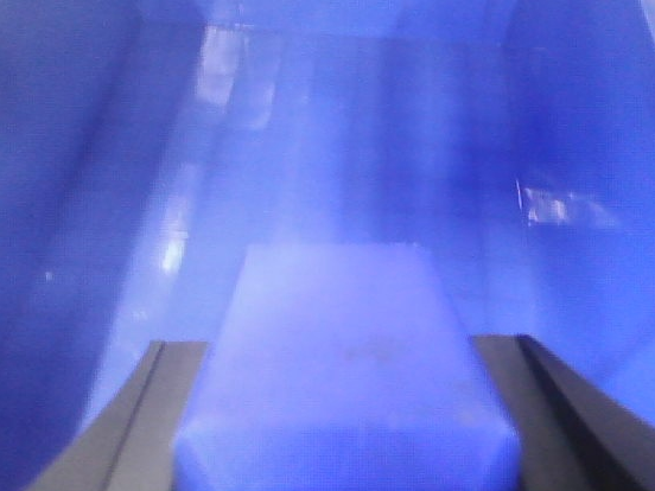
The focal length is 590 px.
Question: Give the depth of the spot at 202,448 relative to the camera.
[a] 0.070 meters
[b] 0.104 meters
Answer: a

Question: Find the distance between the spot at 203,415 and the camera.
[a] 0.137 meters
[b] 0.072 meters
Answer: b

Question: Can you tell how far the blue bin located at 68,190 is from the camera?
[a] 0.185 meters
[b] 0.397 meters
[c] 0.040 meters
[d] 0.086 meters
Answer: b

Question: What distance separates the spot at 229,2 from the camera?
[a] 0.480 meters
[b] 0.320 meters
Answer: a

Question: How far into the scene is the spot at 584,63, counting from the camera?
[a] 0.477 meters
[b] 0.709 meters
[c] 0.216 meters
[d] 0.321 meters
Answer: d

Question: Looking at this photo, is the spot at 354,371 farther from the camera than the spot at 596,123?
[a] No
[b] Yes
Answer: a

